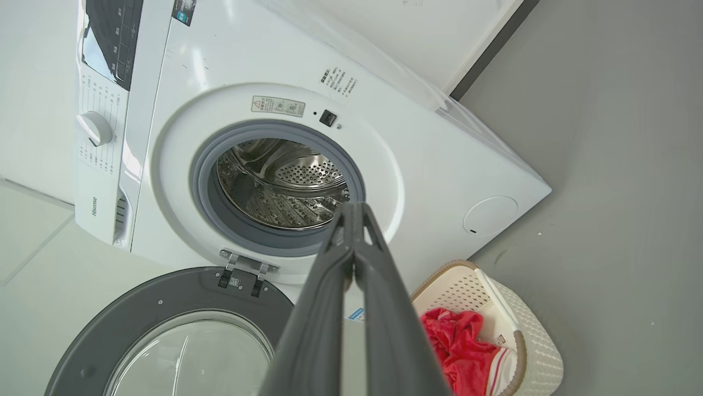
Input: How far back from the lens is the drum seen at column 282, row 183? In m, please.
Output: 0.937 m
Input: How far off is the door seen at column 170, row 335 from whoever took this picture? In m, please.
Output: 0.503 m
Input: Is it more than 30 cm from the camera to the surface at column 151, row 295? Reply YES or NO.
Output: YES
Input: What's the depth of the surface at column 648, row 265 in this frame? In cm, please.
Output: 38.2 cm
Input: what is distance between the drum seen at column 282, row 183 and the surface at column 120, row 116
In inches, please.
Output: 21.1 in
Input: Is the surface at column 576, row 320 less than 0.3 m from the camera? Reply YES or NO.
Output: NO
